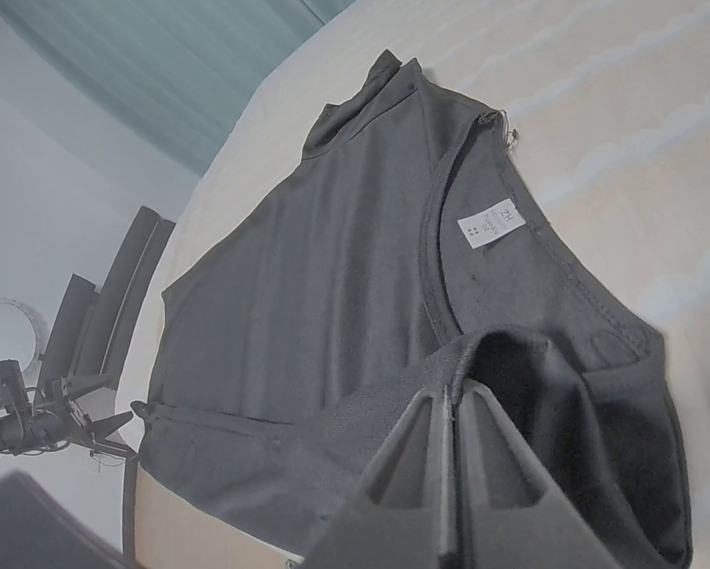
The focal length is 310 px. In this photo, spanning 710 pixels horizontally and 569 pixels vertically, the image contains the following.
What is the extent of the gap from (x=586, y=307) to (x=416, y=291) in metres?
0.090

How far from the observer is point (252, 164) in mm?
611

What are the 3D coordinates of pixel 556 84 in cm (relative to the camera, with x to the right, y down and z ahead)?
(12.9, -13.2, 15.3)

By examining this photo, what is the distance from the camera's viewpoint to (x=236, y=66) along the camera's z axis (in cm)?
161.3

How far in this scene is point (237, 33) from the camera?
4.651 feet

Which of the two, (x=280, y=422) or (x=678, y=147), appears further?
(x=280, y=422)

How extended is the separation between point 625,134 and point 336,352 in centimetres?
21.0

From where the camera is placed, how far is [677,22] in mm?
88

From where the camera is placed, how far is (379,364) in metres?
0.177

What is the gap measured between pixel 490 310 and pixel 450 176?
9.7 centimetres

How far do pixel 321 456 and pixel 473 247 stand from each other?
0.134 metres

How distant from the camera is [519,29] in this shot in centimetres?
19.8

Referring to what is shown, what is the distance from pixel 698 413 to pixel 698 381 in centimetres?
1.2

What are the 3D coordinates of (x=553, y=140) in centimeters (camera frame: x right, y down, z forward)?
(11.3, -8.2, 14.4)

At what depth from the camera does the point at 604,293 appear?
0.103 meters

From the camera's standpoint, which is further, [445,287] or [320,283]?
[320,283]

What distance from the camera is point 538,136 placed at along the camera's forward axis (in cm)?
15.3

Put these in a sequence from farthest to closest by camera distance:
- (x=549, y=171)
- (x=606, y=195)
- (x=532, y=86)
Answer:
(x=532, y=86)
(x=549, y=171)
(x=606, y=195)

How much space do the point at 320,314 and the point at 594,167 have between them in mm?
198

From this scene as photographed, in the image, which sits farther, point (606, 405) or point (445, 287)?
point (445, 287)

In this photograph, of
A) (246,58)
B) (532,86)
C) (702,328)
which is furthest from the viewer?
(246,58)

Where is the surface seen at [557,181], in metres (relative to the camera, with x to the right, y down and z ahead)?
(0.105, -0.052, 0.136)

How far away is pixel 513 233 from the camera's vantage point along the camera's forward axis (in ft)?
0.473
